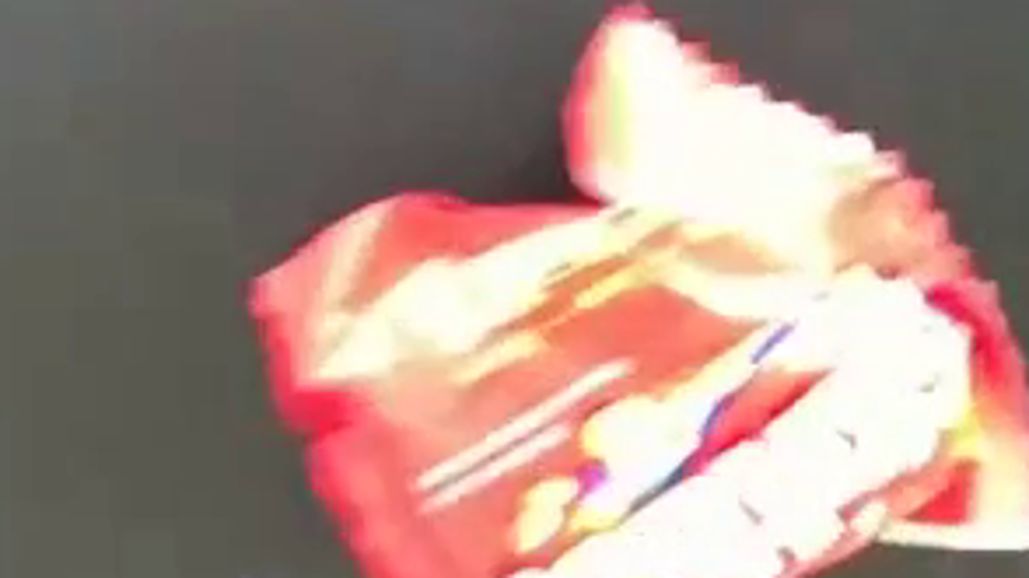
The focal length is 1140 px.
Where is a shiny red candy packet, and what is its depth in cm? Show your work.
Position in the image: (670, 383)
Endpoints: (348, 537), (942, 215)
Size in the image = √((942 - 348)² + (537 - 215)²) = 676 px
True size ≈ 6.9 cm
Depth = focal length × true size / size in the image = 1140 × 6.9 / 676 = 11.6 cm
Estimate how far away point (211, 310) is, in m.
0.140
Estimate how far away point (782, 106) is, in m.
0.116
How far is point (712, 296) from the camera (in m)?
0.112
